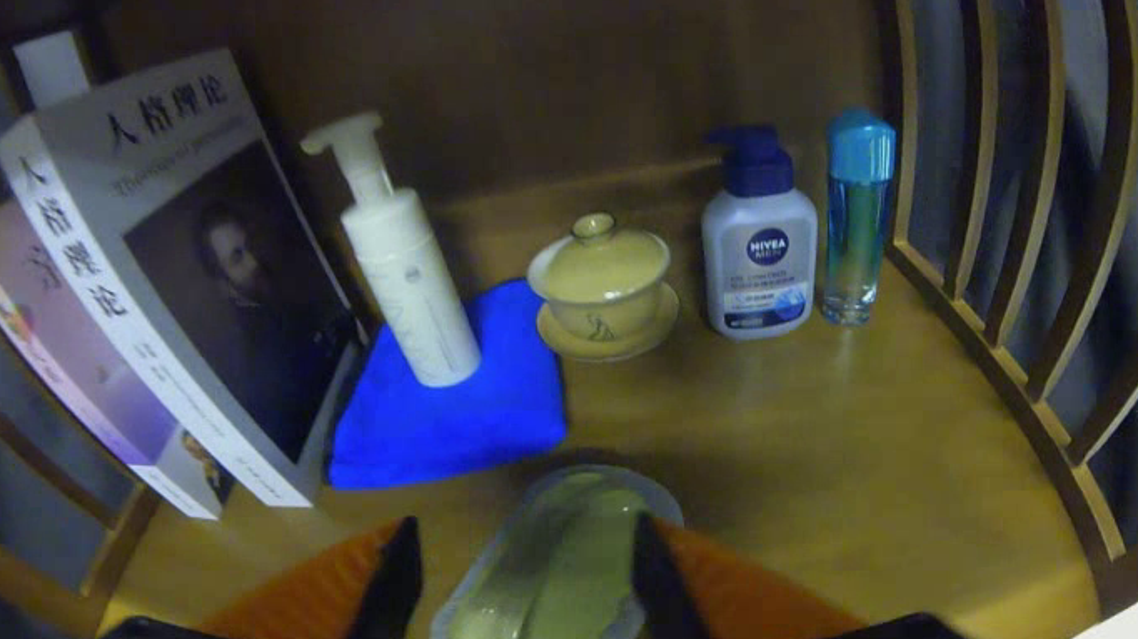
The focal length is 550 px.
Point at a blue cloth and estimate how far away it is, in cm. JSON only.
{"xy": [422, 434], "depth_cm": 27.4}
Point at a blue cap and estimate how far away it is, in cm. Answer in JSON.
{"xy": [860, 134], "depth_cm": 21.5}
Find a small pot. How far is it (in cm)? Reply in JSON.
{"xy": [599, 267], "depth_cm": 28.9}
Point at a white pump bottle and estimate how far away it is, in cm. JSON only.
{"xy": [384, 217], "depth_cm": 25.5}
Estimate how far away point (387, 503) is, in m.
0.27
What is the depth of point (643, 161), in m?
0.33
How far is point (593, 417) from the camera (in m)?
0.29
